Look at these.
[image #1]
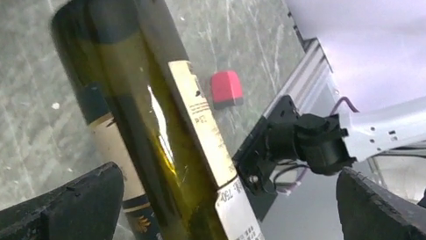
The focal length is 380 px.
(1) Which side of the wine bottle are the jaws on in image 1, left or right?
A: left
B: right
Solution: B
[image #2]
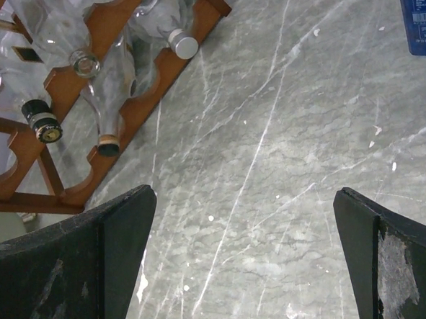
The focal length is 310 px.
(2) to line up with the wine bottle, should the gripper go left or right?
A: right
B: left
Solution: B
